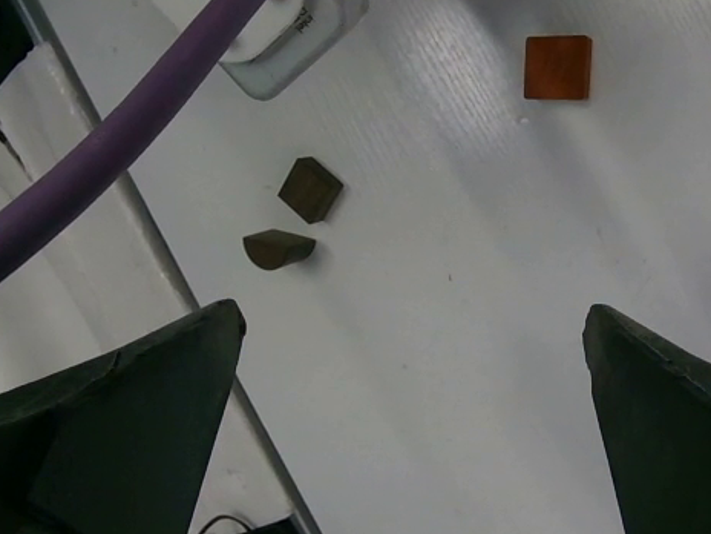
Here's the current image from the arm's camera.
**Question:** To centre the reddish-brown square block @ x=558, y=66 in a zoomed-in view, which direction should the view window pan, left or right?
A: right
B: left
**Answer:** A

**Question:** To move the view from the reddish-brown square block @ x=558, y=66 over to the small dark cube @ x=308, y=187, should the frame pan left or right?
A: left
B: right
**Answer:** A

